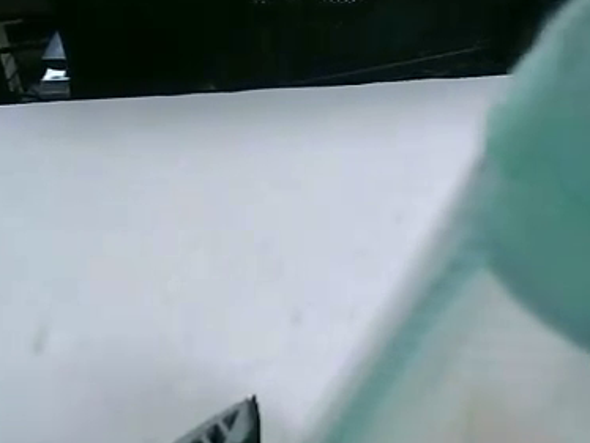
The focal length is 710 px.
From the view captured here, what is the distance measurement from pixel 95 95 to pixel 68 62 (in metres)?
0.036

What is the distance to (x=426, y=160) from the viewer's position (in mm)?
423

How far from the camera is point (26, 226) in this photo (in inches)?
14.30

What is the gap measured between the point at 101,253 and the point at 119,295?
0.106ft

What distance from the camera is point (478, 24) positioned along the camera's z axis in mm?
651

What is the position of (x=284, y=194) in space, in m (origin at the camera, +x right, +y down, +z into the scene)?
(-0.006, -0.015, 0.392)

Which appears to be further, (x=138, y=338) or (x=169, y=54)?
(x=169, y=54)

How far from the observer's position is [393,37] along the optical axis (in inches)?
24.95

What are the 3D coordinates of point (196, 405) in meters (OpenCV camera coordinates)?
(-0.039, 0.074, 0.280)

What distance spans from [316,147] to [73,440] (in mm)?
228

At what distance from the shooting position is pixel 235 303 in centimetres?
32.6

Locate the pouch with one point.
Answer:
(510, 330)

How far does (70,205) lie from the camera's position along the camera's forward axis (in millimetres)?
378

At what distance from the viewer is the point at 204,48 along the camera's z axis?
60.9 centimetres

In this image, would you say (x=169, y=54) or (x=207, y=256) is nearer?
(x=207, y=256)

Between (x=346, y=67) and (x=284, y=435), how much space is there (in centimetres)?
42.9

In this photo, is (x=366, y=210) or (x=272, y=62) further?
(x=272, y=62)

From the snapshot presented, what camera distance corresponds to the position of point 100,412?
0.277 metres
